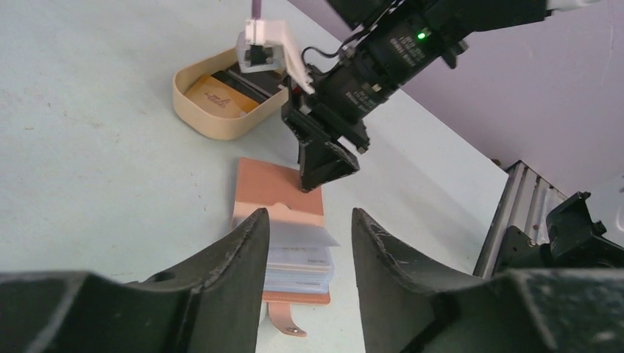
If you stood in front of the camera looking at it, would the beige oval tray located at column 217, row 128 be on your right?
yes

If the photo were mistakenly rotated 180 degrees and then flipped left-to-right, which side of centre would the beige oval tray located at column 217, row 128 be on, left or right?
left

